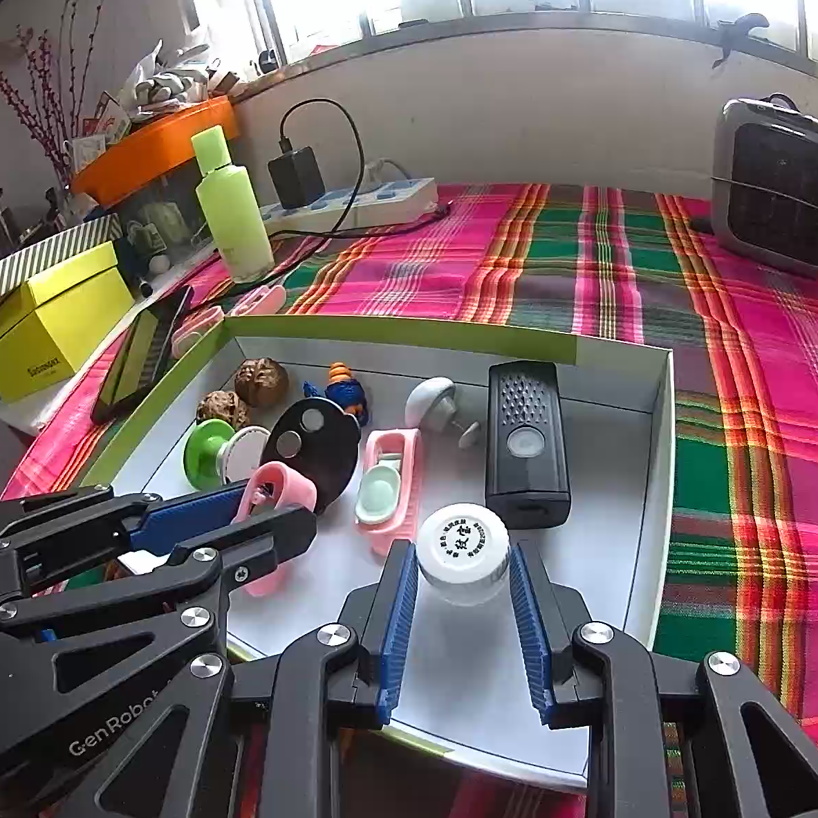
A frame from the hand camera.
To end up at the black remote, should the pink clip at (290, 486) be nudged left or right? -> Right
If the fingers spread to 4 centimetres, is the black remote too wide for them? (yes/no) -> No
